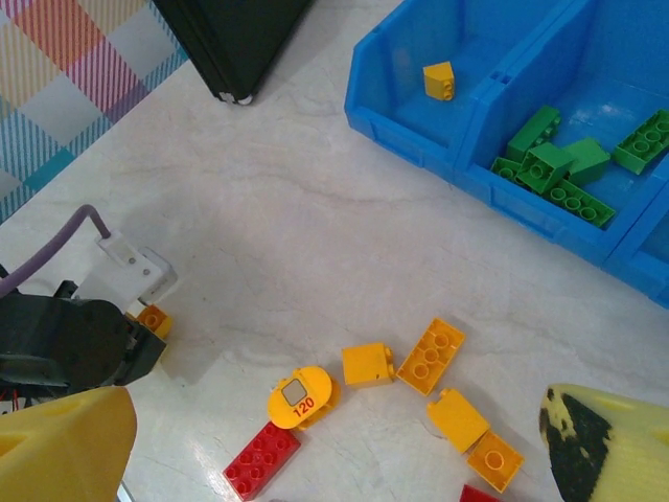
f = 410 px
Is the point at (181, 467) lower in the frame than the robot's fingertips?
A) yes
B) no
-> A) yes
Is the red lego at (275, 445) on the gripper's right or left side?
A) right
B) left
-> B) left
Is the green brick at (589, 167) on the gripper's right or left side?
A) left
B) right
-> B) right
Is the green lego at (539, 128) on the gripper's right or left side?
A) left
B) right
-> B) right
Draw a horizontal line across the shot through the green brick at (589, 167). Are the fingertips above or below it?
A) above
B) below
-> B) below
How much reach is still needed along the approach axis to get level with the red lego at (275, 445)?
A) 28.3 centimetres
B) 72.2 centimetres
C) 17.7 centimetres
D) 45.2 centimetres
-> C) 17.7 centimetres
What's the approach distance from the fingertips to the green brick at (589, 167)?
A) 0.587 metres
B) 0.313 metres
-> B) 0.313 metres
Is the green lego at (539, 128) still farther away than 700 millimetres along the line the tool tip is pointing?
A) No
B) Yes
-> A) No
